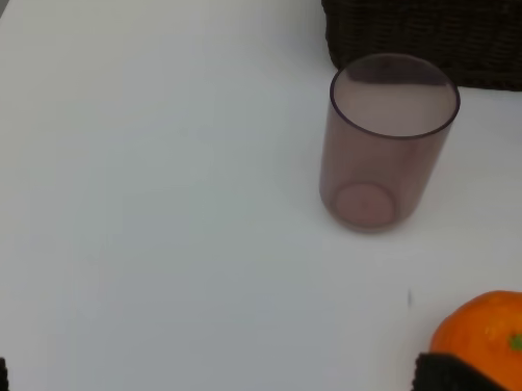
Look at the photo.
> If the gripper wants to steer clear of the cup, which way should it move laterally?
Left.
> Would a leftward move of the gripper carry it toward the dark basket at [455, 19]? Return a boolean.
False
> Does the dark basket at [455, 19] need to move down or up in the image so that it reaches the cup?
Down.
